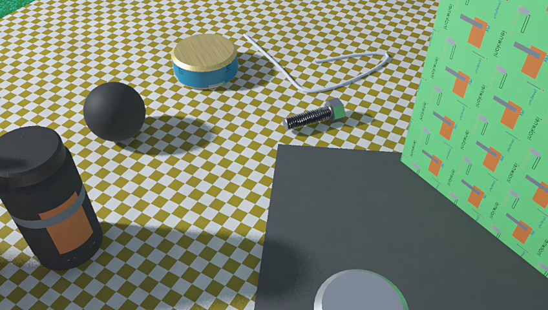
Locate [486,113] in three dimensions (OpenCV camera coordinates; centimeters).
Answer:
(17.9, -3.4, 42.1)

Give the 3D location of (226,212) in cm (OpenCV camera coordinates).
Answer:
(-4.7, 5.8, 49.8)

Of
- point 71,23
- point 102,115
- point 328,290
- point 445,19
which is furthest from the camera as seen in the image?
point 71,23

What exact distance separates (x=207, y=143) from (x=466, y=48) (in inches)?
11.51

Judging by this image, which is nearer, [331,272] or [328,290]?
[328,290]

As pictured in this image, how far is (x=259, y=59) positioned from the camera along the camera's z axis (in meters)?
0.689

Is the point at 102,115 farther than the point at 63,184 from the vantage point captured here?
Yes

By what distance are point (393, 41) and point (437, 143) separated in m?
0.280

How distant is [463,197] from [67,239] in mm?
365

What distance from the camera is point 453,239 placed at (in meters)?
0.471

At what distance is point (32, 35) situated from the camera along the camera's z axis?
73.5 cm

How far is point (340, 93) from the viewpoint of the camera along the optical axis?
2.080 feet

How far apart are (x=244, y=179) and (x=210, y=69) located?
0.165 metres

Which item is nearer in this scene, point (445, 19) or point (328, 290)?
point (328, 290)

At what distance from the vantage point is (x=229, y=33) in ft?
2.414

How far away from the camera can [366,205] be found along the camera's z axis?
0.501m

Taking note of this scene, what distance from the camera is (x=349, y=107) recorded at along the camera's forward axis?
61.4cm

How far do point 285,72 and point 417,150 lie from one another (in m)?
0.223

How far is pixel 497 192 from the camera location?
17.60 inches

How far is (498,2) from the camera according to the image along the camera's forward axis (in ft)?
1.210

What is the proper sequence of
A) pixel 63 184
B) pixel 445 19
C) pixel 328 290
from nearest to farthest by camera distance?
pixel 328 290 → pixel 63 184 → pixel 445 19

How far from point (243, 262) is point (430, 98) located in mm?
230

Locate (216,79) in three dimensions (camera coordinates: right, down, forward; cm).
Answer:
(-7.3, -9.5, 63.0)
